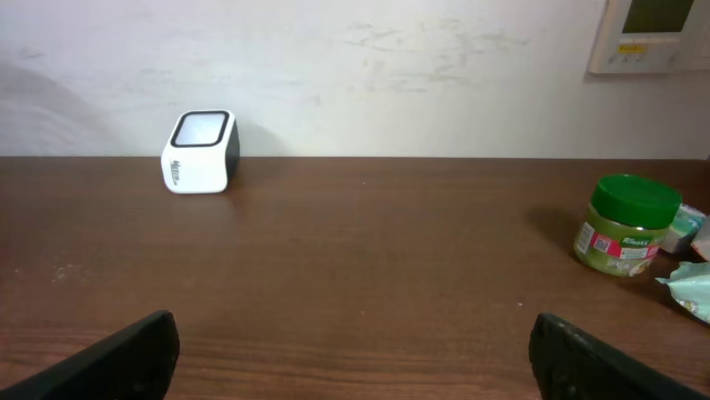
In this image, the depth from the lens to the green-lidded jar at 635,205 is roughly 31.6 centimetres.
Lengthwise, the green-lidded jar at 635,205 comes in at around 9.8 centimetres.
